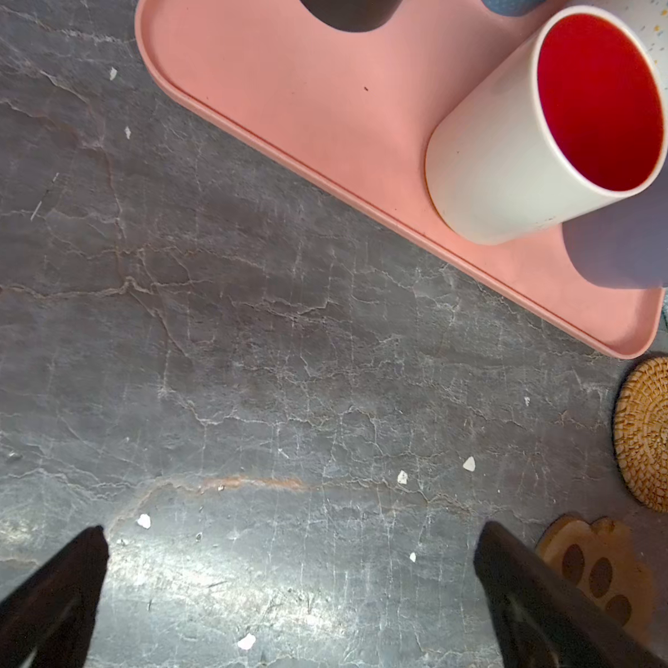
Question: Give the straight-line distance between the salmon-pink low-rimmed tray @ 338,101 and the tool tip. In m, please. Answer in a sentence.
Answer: Right now, the salmon-pink low-rimmed tray @ 338,101 is 0.224 m from the gripper tips.

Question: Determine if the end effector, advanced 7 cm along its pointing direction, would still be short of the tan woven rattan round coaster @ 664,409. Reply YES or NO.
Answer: YES.

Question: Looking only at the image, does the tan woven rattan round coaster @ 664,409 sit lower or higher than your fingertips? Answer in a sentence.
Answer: In the image, the tan woven rattan round coaster @ 664,409 appears higher than the fingertips.

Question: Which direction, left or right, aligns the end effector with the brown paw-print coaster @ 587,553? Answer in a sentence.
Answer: For alignment with the brown paw-print coaster @ 587,553, the direction of travel is right.

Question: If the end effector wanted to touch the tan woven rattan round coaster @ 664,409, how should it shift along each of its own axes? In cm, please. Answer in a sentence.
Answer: Measured from the fingertips in gripper coordinates, the tan woven rattan round coaster @ 664,409 lies 28.4 cm to the right, 8.8 cm down and 16.4 cm forward.

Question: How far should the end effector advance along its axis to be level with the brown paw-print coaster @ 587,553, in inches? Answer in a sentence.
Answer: For the fingertips to be even with the brown paw-print coaster @ 587,553, the arm must advance 3.9 in.

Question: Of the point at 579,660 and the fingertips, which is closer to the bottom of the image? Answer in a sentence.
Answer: The point at 579,660 is closer to the bottom edge than the fingertips.

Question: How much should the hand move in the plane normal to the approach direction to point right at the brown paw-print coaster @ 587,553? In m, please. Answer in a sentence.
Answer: The sideways and vertical offset from the gripper's axis to the brown paw-print coaster @ 587,553 is 0.200 m to the right and 0.150 m down.

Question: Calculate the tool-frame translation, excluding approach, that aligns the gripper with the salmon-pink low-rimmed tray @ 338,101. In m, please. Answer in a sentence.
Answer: To center the salmon-pink low-rimmed tray @ 338,101 on the tool axis, the gripper moves 0.031 m to the right and 0.102 m up.

